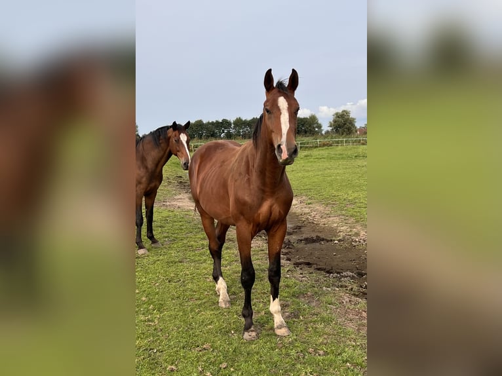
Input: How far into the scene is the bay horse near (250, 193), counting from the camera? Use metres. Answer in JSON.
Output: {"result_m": 2.68}
